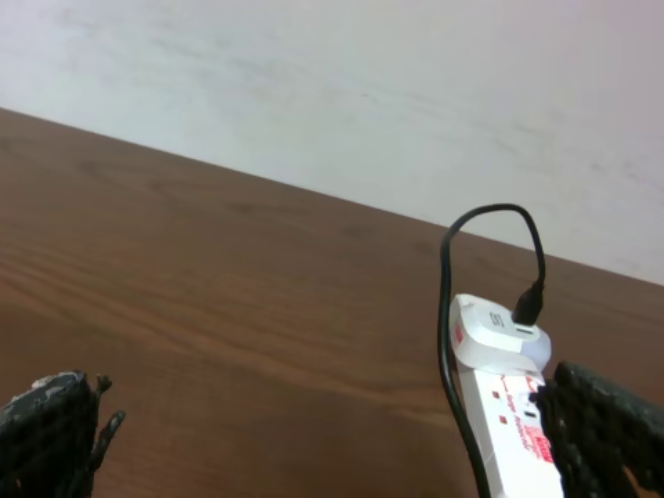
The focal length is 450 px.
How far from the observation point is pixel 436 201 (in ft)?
2.03

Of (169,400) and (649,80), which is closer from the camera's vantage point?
(169,400)

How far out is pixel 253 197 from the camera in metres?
0.55

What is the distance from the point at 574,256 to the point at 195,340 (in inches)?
21.16

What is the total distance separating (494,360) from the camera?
337 mm

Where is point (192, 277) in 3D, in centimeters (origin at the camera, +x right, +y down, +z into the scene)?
(-12.4, 2.5, 39.4)

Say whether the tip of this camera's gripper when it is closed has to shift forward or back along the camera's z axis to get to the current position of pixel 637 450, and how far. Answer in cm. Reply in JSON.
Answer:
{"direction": "back", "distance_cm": 2.6}

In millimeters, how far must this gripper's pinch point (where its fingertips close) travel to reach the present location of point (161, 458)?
198

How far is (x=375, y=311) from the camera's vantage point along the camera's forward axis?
1.338ft

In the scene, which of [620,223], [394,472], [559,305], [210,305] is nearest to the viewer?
[394,472]

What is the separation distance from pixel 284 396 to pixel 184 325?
9.7 centimetres

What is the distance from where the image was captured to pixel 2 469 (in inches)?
2.61

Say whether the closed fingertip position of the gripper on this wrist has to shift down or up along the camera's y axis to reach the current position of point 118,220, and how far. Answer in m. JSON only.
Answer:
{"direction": "up", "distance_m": 0.063}

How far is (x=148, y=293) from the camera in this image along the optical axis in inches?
14.25

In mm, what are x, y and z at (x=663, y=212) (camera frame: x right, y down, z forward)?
(426, -47, 593)

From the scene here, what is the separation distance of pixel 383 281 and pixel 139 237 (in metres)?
0.24

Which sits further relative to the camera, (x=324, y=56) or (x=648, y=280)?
(x=648, y=280)

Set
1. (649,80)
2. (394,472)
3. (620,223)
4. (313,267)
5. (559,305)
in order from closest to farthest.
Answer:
(394,472) < (313,267) < (559,305) < (649,80) < (620,223)

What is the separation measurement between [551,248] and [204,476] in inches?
21.80

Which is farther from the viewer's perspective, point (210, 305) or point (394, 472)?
point (210, 305)

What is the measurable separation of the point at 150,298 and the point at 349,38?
1.231 feet

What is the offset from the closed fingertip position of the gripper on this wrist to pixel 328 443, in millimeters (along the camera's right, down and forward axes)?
(2, 88, 187)

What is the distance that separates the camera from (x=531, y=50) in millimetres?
516

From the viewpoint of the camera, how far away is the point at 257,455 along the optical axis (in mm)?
264

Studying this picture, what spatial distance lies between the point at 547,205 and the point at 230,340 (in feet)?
1.53

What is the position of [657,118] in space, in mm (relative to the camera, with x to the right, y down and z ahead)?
(381, -153, 539)

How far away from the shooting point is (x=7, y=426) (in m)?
0.07
